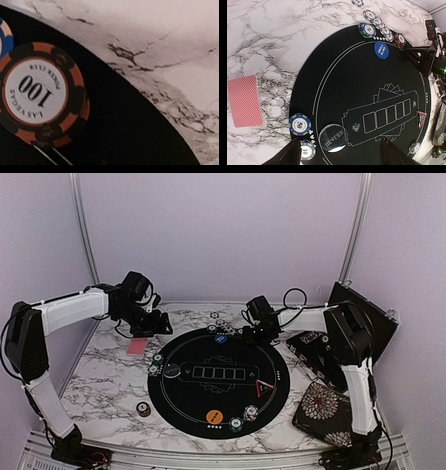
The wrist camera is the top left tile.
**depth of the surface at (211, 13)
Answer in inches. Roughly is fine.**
Approximately 4 inches

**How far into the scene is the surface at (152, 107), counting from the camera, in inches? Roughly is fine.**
Approximately 4 inches

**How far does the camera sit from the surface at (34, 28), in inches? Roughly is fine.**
Approximately 4 inches

